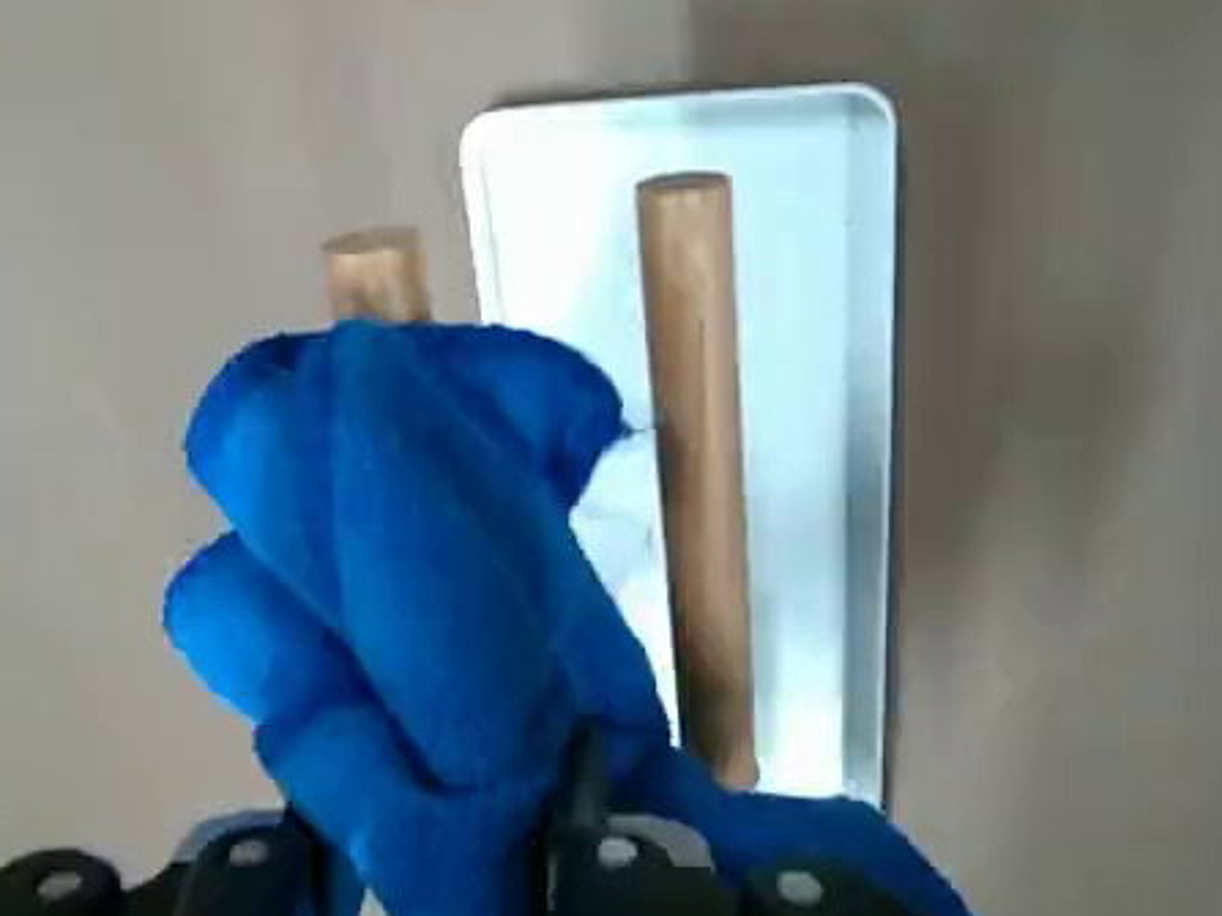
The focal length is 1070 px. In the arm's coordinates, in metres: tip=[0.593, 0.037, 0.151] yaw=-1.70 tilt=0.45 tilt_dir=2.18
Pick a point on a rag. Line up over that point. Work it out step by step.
Rag: pixel (433, 602)
Where the gripper would land: (688, 387)
Offset right in the picture ~ 0.007 m (as if seen from straight overhead; perspective puts the point's pixel left of the landing spot)
Offset up in the picture ~ 0.044 m (as if seen from straight overhead; perspective puts the point's pixel below the landing spot)
Picture right, in the arm's axes = (cos(yaw), sin(yaw)) = (cos(-1.70), sin(-1.70)) = (-0.129, -0.992)
Picture up, in the arm's axes = (-sin(yaw), cos(yaw)) = (0.992, -0.129)
Move = offset right * picture right + offset up * picture up = 0.007 * (-0.129, -0.992) + 0.044 * (0.992, -0.129) = (0.043, -0.013) m
Target = tip + move = (0.593, 0.037) + (0.043, -0.013) = (0.636, 0.024) m
Length of the move = sqrt(0.043**2 + (-0.013)**2) = 0.045 m
Lined up before the move (within 0.02 m)? 0.045 >= 0.02, so no
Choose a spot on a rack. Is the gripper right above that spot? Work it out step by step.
Rack: pixel (824, 299)
Where the gripper would land: (688, 387)
Offset right in the picture ~ 0.033 m
Offset up in the picture ~ 0.031 m
Picture right, in the arm's axes = (cos(yaw), sin(yaw)) = (cos(-1.70), sin(-1.70)) = (-0.129, -0.992)
Picture up, in the arm's axes = (-sin(yaw), cos(yaw)) = (0.992, -0.129)
Move = offset right * picture right + offset up * picture up = 0.033 * (-0.129, -0.992) + 0.031 * (0.992, -0.129) = (0.026, -0.037) m
Target = tip + move = (0.593, 0.037) + (0.026, -0.037) = (0.619, 0.000) m
Length of the move = sqrt(0.026**2 + (-0.037)**2) = 0.045 m
Lined up (within 0.02 m)? 0.045 >= 0.02, so no
